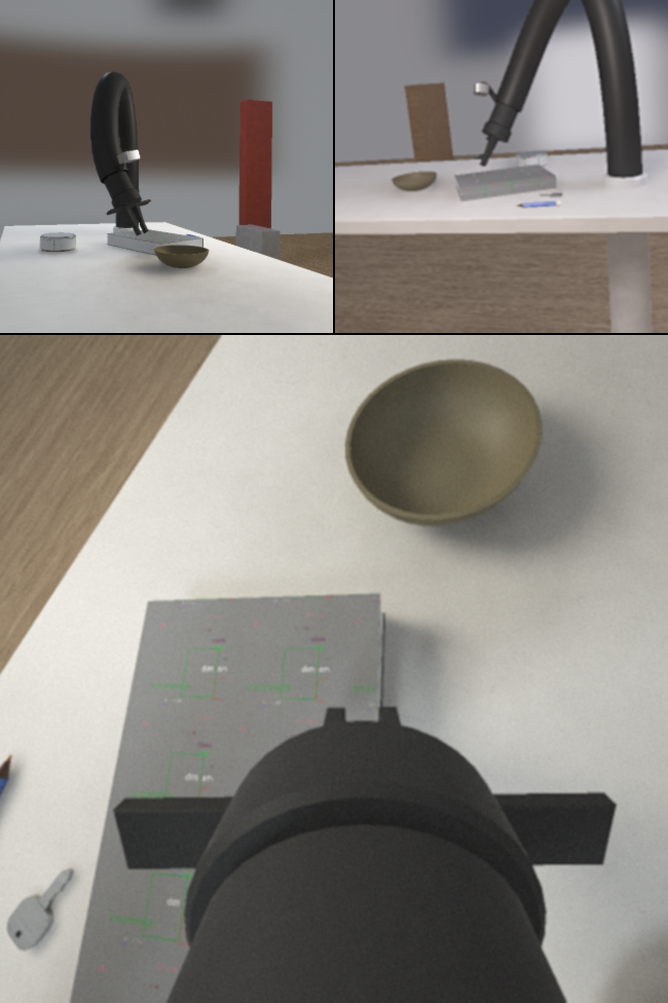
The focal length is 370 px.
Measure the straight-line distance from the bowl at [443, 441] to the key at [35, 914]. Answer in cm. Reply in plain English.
The distance from the bowl at [443, 441] to the key at [35, 914] is 38.4 centimetres.
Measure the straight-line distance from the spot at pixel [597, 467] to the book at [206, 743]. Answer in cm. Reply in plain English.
The distance from the spot at pixel [597, 467] to the book at [206, 743] is 28.1 centimetres.
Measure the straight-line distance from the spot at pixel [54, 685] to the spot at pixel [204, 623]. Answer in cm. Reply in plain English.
The distance from the spot at pixel [54, 685] to the spot at pixel [204, 623] is 13.5 centimetres.
